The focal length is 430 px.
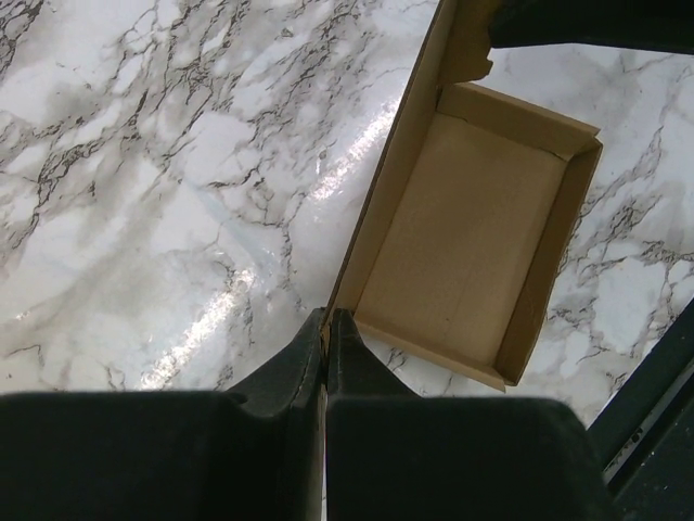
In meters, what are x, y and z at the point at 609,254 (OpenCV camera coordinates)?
(0.151, -0.007, 0.244)

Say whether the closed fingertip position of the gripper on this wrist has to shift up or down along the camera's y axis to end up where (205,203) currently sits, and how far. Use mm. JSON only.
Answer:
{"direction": "up", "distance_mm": 51}

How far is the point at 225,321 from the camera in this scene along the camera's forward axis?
0.726 feet

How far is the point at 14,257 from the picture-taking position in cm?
21.2

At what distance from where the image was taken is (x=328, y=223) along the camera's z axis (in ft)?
0.751

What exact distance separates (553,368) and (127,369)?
0.754ft

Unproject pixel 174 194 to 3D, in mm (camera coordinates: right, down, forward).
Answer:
(-92, -37, 221)

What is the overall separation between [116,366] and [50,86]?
0.149 meters

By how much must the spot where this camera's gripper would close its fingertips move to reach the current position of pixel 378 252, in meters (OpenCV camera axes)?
(0.022, -0.026, 0.077)

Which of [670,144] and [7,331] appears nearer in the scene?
[7,331]

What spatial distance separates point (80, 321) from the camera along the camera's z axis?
214 millimetres

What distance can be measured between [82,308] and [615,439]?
300 mm

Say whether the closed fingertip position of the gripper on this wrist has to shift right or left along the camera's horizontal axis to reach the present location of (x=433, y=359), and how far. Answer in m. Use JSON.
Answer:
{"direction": "right", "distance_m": 0.048}

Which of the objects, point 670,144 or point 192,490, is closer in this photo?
point 192,490

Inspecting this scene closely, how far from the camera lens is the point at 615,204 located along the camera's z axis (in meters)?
0.246

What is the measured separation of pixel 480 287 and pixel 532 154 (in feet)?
0.264

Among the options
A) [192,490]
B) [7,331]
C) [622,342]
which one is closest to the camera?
[192,490]

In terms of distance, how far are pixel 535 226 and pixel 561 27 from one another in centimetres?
11.4

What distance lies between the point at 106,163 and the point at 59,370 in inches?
4.26

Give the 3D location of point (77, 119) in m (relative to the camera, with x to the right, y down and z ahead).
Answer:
(-0.141, -0.076, 0.218)

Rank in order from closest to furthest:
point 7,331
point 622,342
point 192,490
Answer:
point 192,490, point 7,331, point 622,342

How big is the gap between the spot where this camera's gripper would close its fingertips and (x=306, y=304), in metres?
0.079

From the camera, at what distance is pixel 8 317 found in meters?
0.211

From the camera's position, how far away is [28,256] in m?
0.213

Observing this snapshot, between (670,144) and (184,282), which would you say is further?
(670,144)

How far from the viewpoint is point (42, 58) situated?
0.714 ft

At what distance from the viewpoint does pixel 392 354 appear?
9.04 inches
